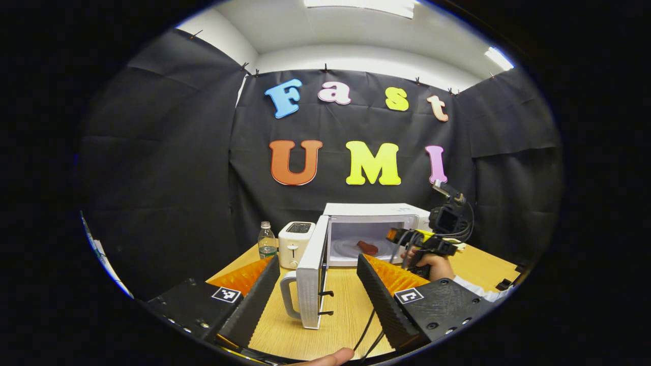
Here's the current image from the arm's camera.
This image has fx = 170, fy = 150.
Query: For this photo, is the spot at column 249, row 127 or the white toaster near column 295, row 243 closer to the camera? Use a full sentence.
Result: Measured from the camera, the closer of the spot at column 249, row 127 and the white toaster near column 295, row 243 is the white toaster near column 295, row 243.
Query: For the log: distance between the spot at column 249, row 127 and the spot at column 349, row 268 in inches? Use a full sentence.
Result: The vector from the spot at column 249, row 127 to the spot at column 349, row 268 has a length of 38.5 in.
Query: How far is the spot at column 349, row 268 from where the picture was taken in inches? Use a full sentence.
Result: The spot at column 349, row 268 is at a depth of 20.2 in.
Query: the depth at the spot at column 248, row 128 in inches? Use a full sentence.
Result: In this image, the depth of the spot at column 248, row 128 is roughly 33.5 in.
